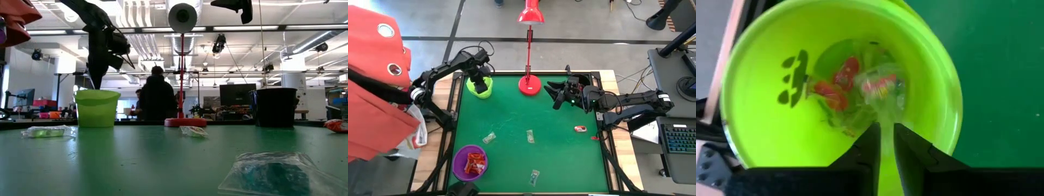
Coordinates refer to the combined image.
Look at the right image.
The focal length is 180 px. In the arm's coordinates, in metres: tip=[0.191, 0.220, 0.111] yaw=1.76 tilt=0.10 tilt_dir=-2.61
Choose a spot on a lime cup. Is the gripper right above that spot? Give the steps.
Lime cup: at (762, 125)
Where the gripper would land: (884, 101)
Offset right in the image ≈ -0.095 m
Offset up in the image ≈ -0.005 m
Image right, in the arm's axes = (cos(yaw), sin(yaw)) = (cos(1.76), sin(1.76)) = (-0.188, 0.982)
Image up, in the arm's axes = (-sin(yaw), cos(yaw)) = (-0.982, -0.188)
Move = offset right × image right + offset up × image up = -0.095 × (-0.188, 0.982) + (-0.005) × (-0.982, -0.188) = (0.023, -0.092) m
Target = tip + move = (0.191, 0.220) + (0.023, -0.092) = (0.214, 0.128) m
Length of the move = √(0.023² + (-0.092)²) = 0.095 m
Lined up (within 0.02 m)? 0.095 ≥ 0.02, so no
